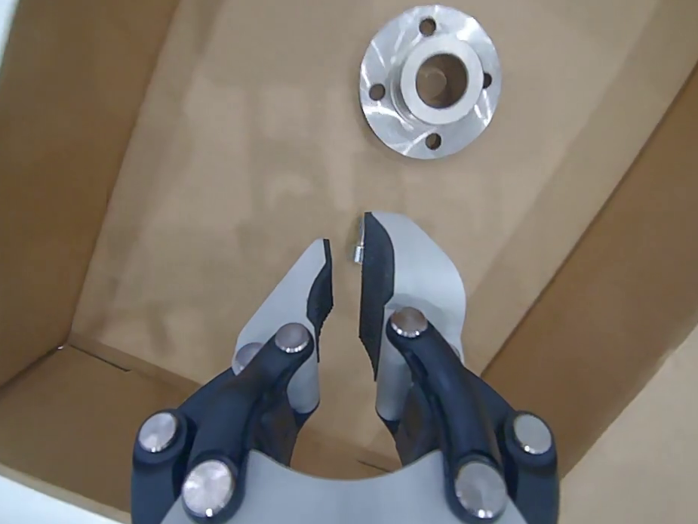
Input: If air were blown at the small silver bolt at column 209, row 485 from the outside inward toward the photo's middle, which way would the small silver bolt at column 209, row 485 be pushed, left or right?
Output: right
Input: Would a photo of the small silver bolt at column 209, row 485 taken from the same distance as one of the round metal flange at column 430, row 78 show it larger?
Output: no
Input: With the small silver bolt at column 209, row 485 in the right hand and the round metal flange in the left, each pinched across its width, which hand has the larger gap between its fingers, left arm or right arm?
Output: left arm
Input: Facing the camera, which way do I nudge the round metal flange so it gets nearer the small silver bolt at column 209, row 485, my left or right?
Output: right
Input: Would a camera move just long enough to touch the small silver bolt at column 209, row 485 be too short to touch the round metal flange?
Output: yes
